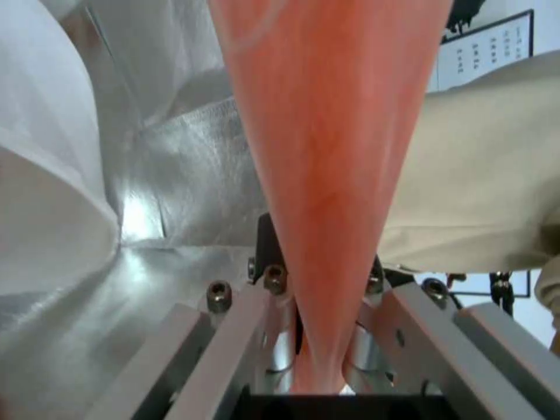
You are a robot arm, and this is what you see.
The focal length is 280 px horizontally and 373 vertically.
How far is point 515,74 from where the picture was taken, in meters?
0.535
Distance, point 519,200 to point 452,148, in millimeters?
131
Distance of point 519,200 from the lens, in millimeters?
503
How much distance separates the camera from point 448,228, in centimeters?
56.3
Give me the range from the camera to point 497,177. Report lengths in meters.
0.517
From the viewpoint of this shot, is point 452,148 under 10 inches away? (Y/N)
N
